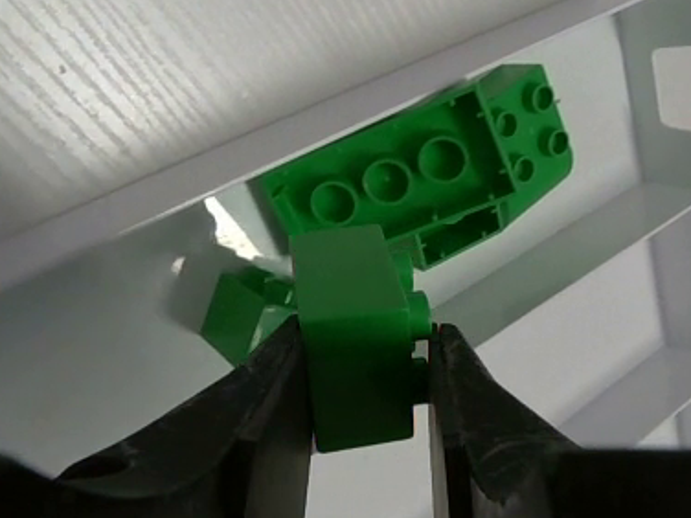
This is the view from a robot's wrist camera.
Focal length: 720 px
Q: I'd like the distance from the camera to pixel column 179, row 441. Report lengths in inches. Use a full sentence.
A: The camera is separated from pixel column 179, row 441 by 3.4 in.
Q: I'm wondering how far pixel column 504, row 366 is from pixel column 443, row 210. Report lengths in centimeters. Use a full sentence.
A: Pixel column 443, row 210 and pixel column 504, row 366 sit about 9.5 cm from each other.
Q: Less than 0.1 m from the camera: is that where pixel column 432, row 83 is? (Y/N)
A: N
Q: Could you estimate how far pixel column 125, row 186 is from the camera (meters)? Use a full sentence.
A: Pixel column 125, row 186 is at a depth of 0.189 m.
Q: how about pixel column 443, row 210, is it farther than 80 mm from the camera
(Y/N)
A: Y
